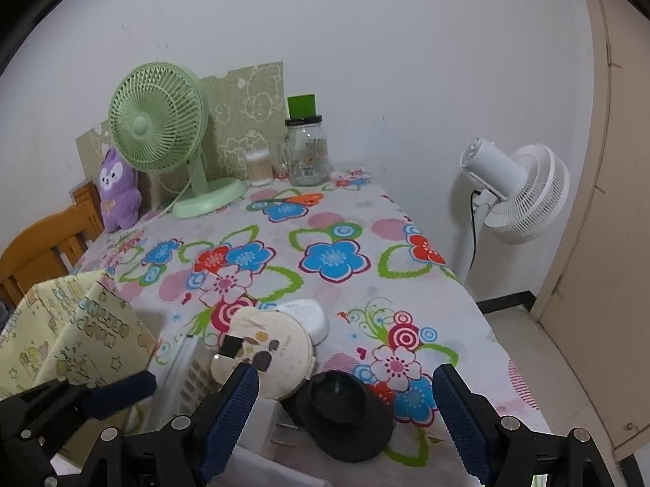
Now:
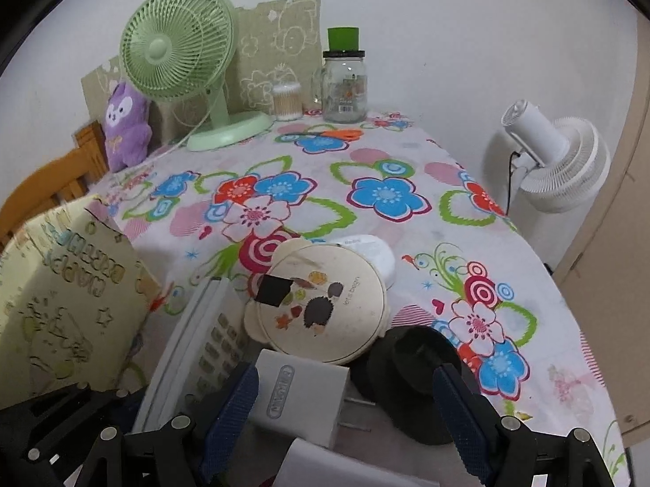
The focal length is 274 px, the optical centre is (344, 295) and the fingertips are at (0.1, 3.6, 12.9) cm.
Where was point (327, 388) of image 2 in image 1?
[261, 415]
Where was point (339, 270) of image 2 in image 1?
[277, 330]
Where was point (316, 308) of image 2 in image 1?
[259, 359]
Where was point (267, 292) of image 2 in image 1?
[226, 348]
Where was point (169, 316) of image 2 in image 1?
[159, 365]
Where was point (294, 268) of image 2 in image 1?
[245, 330]
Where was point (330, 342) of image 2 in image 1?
[269, 384]
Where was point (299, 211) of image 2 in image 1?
[259, 279]
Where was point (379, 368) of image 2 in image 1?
[304, 402]
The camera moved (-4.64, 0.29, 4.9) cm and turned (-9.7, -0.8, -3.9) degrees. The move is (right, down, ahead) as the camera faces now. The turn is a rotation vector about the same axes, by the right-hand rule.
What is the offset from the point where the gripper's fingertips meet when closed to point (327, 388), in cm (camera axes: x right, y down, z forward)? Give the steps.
Match in image 1: (261, 415)
Lens distortion: too large to triangulate
Depth ≈ 11.7 cm
Right of the camera ≈ -0.8 cm
Down from the camera ≈ 4.2 cm
Offset = (right, down, depth) - fingertips = (-0.8, 4.2, 11.7) - (0.1, 3.6, 12.9) = (-0.9, 0.6, -1.2) cm
Between the fingers? yes
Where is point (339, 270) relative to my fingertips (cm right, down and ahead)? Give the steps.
Match in image 1: (277, 330)
Lens distortion: small
Corrected for the turn = (277, 330) rotated by (9.7, 0.8, 3.9) degrees = (281, 279)
Shift in x = 281 - 339 = -58 px
Pixels from centre = 281 - 344 = -63 px
Depth = (focal length * move right - pixels from centre * move ahead) / shift = (274 * (-4.64) - (-63) * 4.9) / (-58) = (-1271.36 - (-308.7)) / (-58) = -962.66 / (-58) = 16.6 cm
Right of the camera = (x - centre x) * depth / focal length = (339 - 344) * 16.6 / 274 = -0.3 cm
Down from the camera = (y - centre y) * depth / focal length = (270 - 295) * 16.6 / 274 = -1.5 cm
Offset = (right, down, depth) - fingertips = (-0.3, -1.5, 16.6) - (0.1, 3.6, 12.9) = (-0.4, -5.1, 3.7) cm
Between the fingers? no
